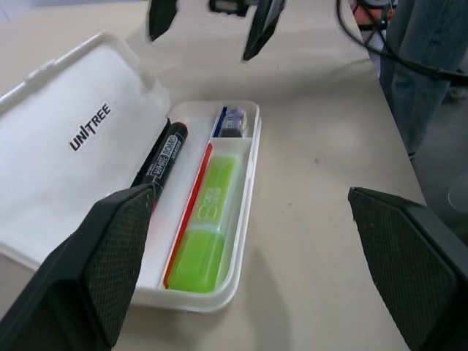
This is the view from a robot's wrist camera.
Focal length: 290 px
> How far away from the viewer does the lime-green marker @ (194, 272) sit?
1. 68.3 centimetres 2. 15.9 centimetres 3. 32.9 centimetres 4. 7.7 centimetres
2. 15.9 centimetres
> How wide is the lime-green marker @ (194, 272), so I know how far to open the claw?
2.4 centimetres
